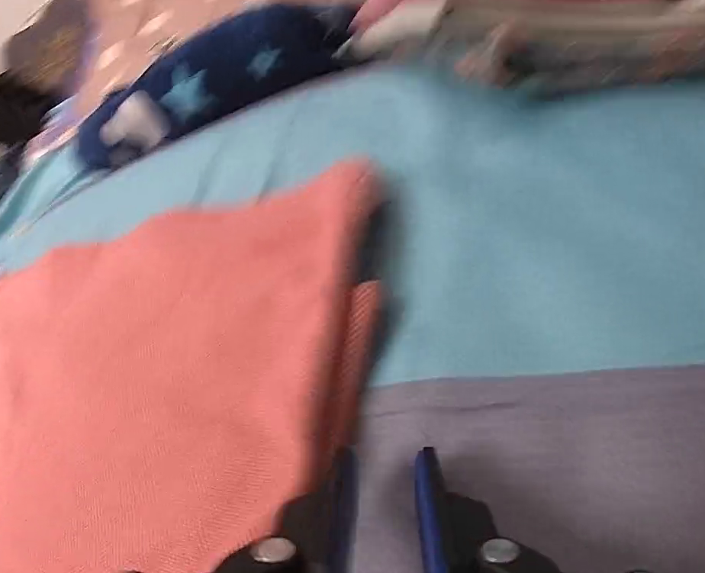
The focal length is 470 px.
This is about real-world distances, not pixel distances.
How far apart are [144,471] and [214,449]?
3.4 centimetres

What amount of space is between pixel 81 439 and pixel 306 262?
0.132 metres

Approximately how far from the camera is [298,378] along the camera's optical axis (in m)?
0.154

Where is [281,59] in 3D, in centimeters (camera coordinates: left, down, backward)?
(6.0, -18.9, -35.6)

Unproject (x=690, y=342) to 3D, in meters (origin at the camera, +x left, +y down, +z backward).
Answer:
(-0.109, 0.015, -0.123)

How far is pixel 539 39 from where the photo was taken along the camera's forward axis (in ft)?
0.639

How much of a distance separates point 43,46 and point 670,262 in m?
1.627

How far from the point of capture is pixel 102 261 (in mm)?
281

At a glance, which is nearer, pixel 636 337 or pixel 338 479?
pixel 338 479

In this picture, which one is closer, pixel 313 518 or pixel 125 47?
pixel 313 518

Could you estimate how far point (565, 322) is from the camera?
14.4 cm

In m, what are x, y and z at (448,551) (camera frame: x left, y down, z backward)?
(-0.018, 0.050, -0.078)

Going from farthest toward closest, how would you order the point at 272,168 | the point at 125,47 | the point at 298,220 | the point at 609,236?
the point at 125,47, the point at 272,168, the point at 298,220, the point at 609,236

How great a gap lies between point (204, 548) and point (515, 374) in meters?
0.114

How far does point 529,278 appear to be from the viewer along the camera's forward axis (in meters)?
0.160

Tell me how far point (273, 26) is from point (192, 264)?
0.785ft

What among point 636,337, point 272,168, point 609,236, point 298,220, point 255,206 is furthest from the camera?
point 272,168

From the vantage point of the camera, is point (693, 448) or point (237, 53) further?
point (237, 53)

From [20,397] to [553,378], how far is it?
0.945 feet

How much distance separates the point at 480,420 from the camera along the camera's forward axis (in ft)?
0.438

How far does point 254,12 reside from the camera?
1.195 feet

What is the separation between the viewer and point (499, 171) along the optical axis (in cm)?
20.3

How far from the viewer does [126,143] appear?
464mm
